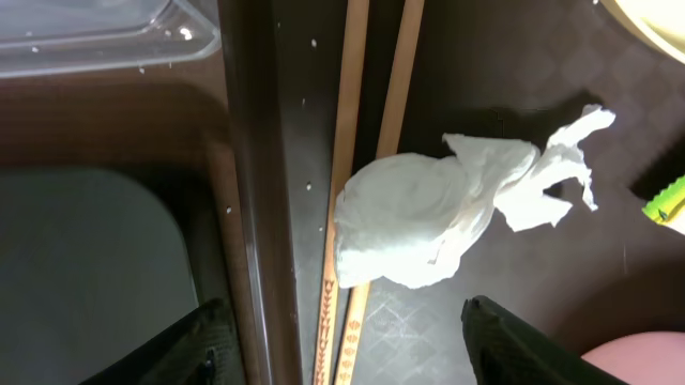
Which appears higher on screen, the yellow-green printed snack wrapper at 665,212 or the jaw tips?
The yellow-green printed snack wrapper at 665,212 is higher in the photo.
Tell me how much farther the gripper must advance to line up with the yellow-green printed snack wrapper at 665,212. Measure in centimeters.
Approximately 4.2 cm.
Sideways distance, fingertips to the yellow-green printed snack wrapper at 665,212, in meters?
0.120 m to the right, roughly.
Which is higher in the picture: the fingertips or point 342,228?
Point 342,228 is higher in the picture.
